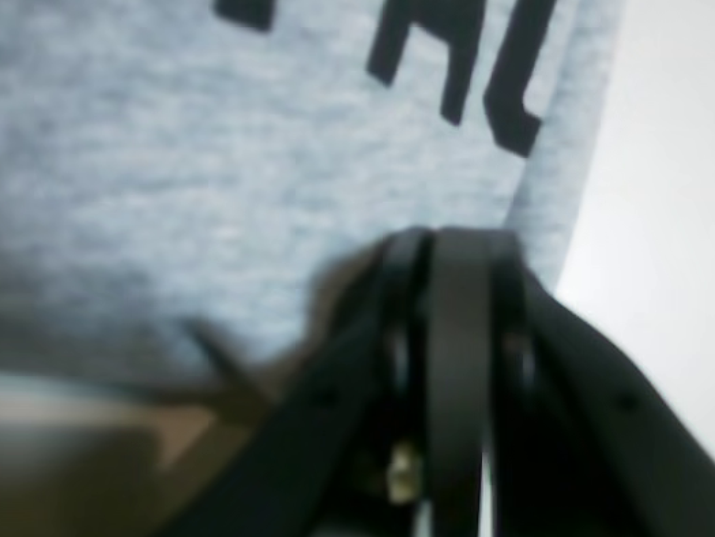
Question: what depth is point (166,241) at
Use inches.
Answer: 5 inches

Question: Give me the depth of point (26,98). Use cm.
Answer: 11 centimeters

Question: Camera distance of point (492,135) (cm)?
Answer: 12 centimeters

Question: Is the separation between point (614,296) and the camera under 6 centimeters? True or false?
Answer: False

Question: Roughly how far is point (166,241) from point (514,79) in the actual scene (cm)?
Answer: 6 centimeters

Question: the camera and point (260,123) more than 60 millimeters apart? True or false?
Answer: True

